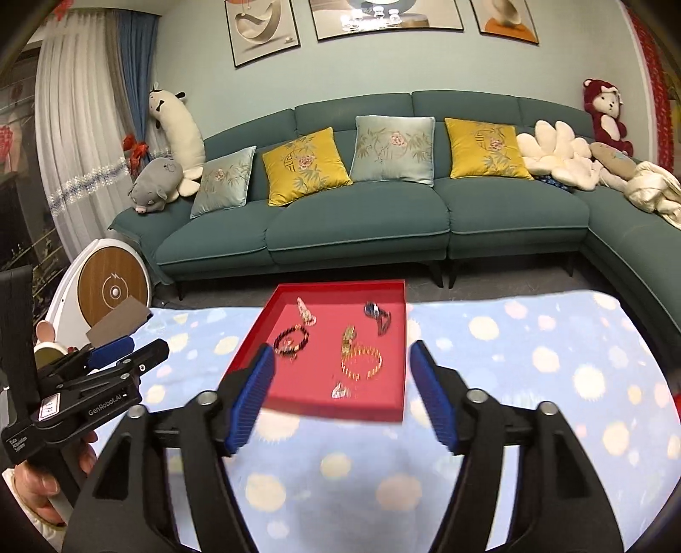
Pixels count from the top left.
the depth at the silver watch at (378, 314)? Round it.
It's roughly 17 in from the lens.
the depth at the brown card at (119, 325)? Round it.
It's roughly 20 in from the lens.
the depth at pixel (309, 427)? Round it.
It's roughly 11 in from the lens.
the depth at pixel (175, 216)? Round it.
It's roughly 52 in from the lens.
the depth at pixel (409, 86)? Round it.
It's roughly 49 in from the lens.
